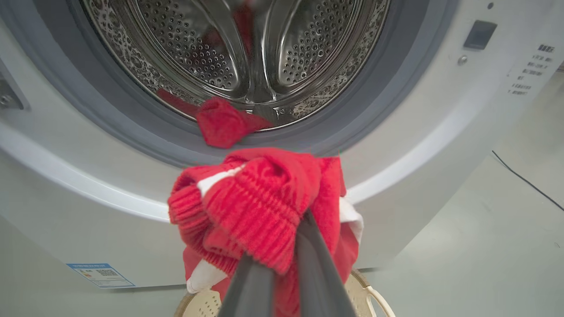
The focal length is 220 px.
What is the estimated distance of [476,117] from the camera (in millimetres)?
209

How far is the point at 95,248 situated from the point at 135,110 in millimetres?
210

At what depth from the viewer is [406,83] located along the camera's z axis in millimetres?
198

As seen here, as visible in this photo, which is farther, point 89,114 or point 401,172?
point 401,172

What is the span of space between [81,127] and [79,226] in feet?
0.435

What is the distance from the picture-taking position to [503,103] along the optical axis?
0.654 feet

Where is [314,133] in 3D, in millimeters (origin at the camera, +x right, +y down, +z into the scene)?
(38, -41, 253)

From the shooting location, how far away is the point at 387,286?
0.501m

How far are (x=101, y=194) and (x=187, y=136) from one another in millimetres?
111

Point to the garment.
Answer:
[255, 207]

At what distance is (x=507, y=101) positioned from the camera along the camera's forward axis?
0.198m

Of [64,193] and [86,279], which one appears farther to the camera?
[86,279]

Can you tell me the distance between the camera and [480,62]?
185 mm

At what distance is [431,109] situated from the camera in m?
0.219

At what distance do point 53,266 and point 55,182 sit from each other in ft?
0.920

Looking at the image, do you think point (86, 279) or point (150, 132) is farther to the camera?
point (86, 279)

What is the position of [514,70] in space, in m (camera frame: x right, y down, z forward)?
(0.206, -0.088, 0.178)

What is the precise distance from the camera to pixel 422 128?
0.767ft
